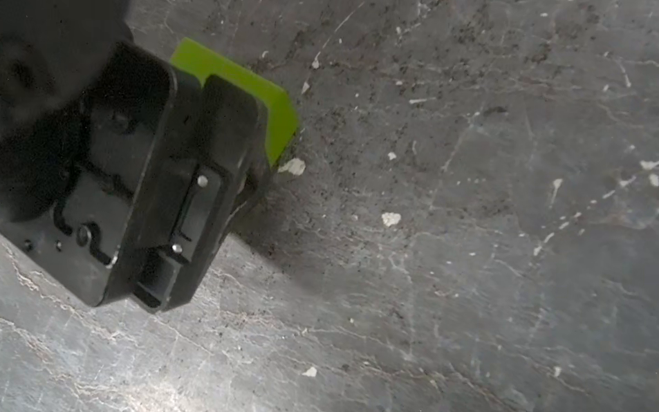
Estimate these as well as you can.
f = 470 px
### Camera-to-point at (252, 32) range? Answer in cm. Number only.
25.5

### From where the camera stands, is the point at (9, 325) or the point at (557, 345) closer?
point at (557, 345)

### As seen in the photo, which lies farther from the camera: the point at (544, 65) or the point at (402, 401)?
point at (544, 65)

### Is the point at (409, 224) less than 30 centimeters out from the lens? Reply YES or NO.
YES

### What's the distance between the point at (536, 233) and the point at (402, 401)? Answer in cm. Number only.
8.3

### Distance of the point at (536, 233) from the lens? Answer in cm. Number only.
20.0

